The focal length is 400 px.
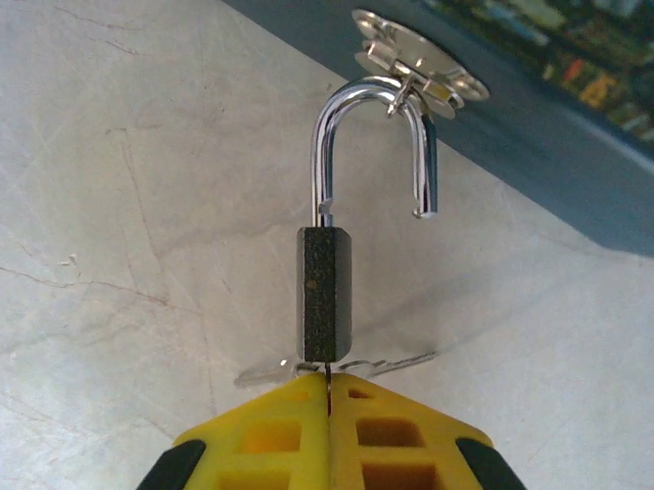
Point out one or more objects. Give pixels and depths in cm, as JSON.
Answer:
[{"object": "key", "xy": [399, 360], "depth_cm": 13.2}]

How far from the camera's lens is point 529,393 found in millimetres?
129

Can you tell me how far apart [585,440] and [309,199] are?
12.0 cm

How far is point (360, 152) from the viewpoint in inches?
4.80

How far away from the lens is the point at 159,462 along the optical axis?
59mm

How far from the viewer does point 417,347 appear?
0.130 meters

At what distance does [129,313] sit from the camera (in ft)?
0.453

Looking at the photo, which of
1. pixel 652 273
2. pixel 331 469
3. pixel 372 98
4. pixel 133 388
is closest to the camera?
pixel 331 469

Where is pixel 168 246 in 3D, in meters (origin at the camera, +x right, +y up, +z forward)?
(-0.051, 0.000, 0.133)

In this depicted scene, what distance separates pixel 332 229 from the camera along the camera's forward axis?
84 millimetres

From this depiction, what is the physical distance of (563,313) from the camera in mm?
124

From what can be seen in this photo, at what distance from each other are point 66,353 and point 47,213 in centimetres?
5.0

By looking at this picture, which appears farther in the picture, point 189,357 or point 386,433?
point 189,357

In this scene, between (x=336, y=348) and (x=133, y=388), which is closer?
(x=336, y=348)

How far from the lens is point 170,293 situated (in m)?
0.135

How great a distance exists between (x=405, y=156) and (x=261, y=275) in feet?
0.193

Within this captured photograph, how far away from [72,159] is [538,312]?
0.158 meters

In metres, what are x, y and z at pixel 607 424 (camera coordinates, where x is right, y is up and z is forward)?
(0.092, -0.058, 0.129)
